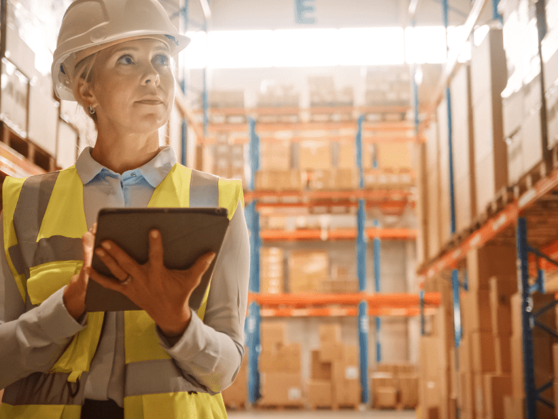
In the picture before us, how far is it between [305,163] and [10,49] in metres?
10.8

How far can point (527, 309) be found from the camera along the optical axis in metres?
6.30

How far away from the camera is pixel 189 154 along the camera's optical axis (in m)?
11.3

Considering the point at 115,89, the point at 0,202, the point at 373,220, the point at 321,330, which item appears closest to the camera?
the point at 115,89

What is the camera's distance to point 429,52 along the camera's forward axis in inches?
744

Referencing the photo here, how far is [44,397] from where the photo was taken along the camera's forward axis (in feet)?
3.58

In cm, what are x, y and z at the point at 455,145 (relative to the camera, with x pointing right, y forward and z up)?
(212, 873, 77)

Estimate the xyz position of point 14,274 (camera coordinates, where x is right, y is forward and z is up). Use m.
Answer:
(-0.44, 1.20, -0.11)

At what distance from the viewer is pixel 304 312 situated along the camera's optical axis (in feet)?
54.5

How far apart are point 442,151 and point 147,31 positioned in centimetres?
866

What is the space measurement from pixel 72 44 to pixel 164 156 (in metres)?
0.25

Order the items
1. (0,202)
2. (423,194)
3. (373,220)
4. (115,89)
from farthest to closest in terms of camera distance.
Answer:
(373,220) > (423,194) > (0,202) > (115,89)

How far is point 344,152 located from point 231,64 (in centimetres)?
554

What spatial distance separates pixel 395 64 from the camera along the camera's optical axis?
18823 mm

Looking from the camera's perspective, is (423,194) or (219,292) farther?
(423,194)

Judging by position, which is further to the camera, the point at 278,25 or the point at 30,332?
the point at 278,25

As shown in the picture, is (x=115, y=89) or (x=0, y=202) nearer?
(x=115, y=89)

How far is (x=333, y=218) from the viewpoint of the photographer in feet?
60.6

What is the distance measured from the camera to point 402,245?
18.4m

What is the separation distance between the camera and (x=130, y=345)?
1.11 m

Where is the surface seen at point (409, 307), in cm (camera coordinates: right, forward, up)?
(289, 1599, -216)

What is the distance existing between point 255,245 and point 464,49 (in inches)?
326

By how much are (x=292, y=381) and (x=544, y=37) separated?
31.6 ft
